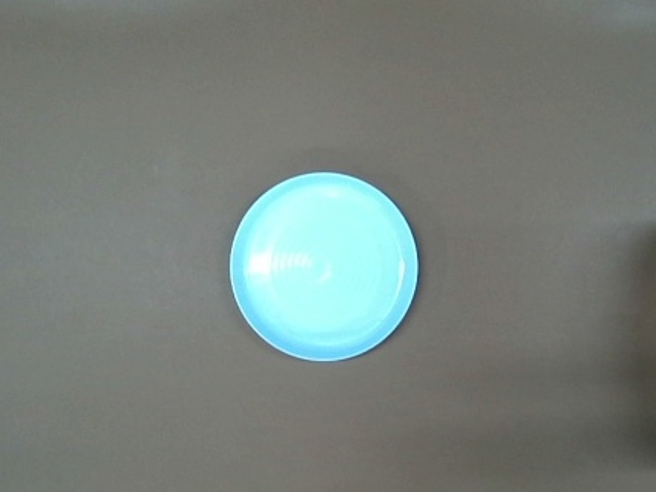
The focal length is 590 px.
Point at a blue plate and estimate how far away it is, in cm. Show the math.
Pixel: (323, 267)
Edge pixels: (230, 267), (419, 267)
Size in pixels = 419 - 230 = 189 px
Actual size ≈ 18.7 cm
Distance = focal length · actual size / size in pixels = 590 · 18.7 / 189 = 58.4 cm
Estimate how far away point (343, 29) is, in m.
0.594
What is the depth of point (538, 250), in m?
0.605
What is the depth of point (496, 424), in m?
0.610
